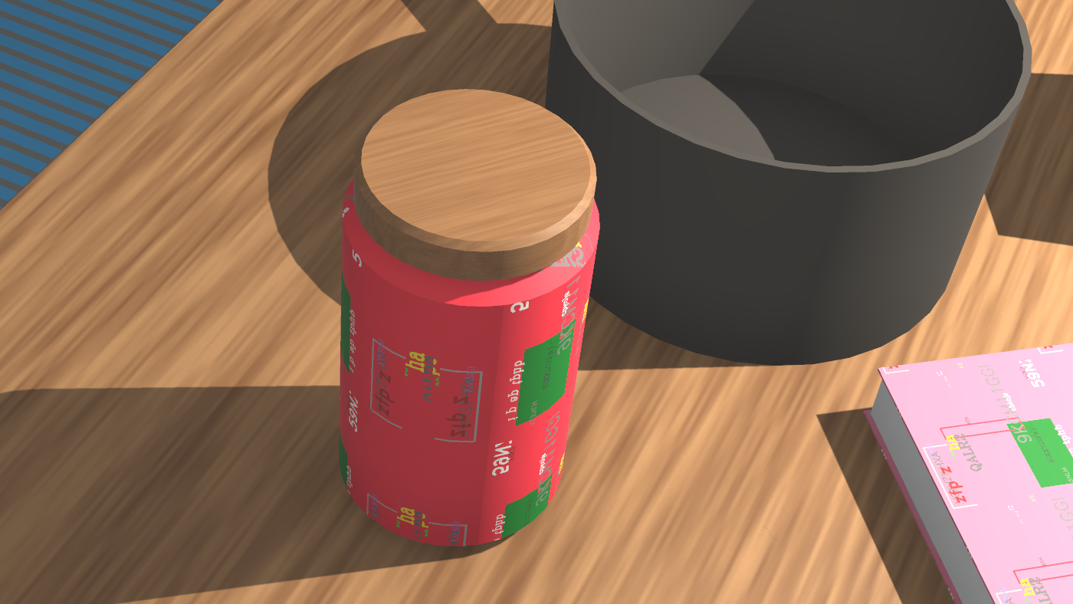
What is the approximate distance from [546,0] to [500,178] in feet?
1.002

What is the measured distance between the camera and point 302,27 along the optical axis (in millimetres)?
754

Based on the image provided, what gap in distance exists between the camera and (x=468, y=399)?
1.688 ft

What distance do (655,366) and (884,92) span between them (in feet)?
0.568

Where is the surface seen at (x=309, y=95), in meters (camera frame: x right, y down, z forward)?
(-0.092, -0.084, 0.723)

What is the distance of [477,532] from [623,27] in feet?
0.794

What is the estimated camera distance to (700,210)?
0.594m

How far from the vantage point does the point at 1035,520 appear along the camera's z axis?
571 millimetres

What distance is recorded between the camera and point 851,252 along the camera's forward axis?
1.972 ft

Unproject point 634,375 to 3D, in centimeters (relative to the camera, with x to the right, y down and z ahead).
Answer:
(3.5, 2.6, 63.1)

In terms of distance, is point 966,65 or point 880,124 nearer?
point 966,65

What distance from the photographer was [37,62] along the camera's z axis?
6.096 feet

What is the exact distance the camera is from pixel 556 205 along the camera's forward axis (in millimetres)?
488

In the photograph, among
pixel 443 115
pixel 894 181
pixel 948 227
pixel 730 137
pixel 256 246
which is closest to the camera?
pixel 443 115

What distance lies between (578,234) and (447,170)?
0.040 m

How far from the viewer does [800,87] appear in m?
0.749

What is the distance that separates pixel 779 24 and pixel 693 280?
16.2cm

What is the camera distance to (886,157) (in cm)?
72.2

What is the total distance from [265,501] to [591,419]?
11.6 centimetres

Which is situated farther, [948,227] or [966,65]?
[966,65]

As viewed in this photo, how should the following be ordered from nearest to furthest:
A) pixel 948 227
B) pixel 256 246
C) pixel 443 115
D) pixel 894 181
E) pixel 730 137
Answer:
pixel 443 115 → pixel 894 181 → pixel 948 227 → pixel 256 246 → pixel 730 137

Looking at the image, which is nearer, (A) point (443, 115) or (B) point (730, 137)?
(A) point (443, 115)

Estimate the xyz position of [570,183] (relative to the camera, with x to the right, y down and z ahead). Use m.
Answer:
(0.009, -0.033, 0.495)
